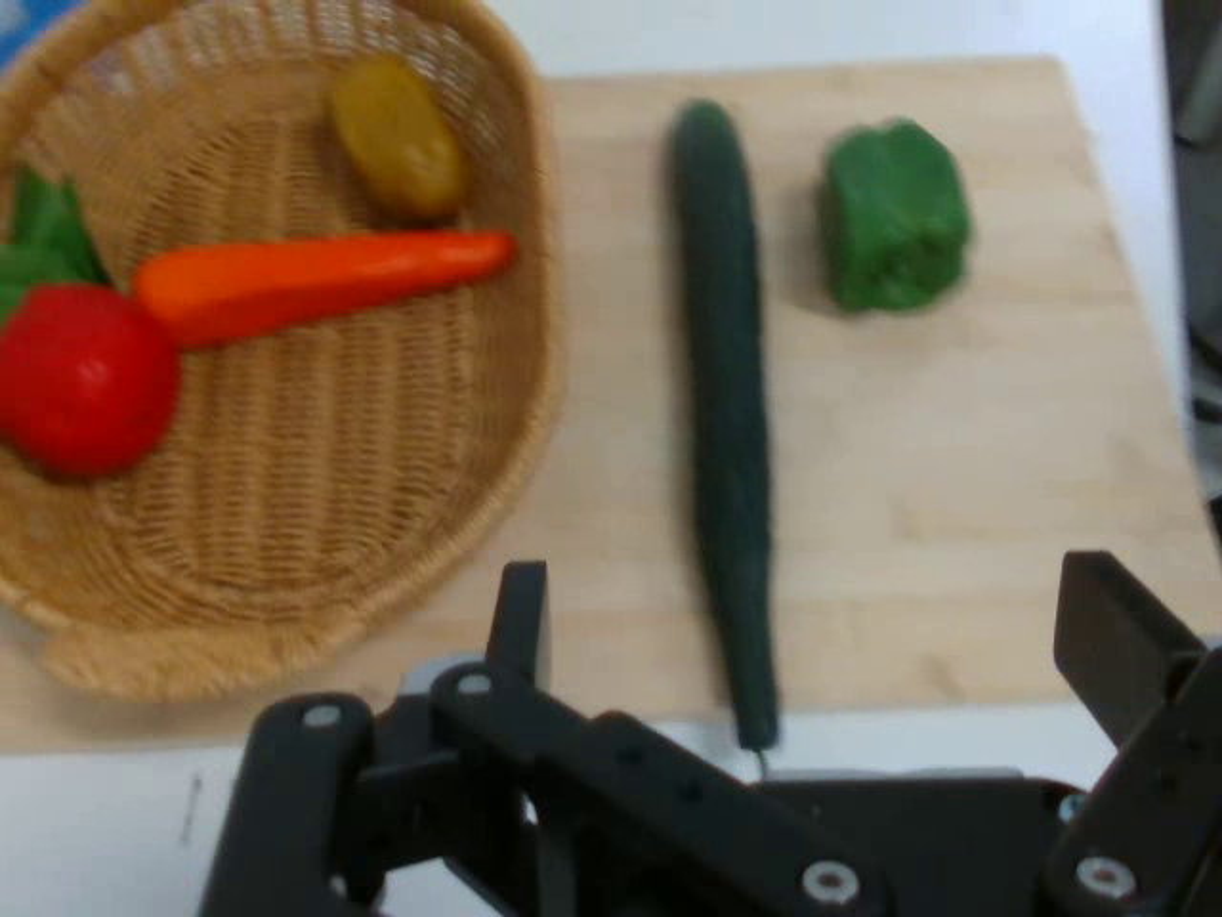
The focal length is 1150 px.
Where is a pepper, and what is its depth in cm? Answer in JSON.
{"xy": [892, 201], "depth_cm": 53.4}
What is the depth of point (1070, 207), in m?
0.61
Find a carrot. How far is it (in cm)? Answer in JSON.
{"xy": [214, 295], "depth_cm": 53.1}
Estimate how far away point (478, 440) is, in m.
0.53
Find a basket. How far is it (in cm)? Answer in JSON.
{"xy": [340, 457], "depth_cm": 53.2}
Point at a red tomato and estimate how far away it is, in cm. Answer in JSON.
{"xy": [90, 371], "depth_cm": 48.2}
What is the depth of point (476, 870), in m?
0.14
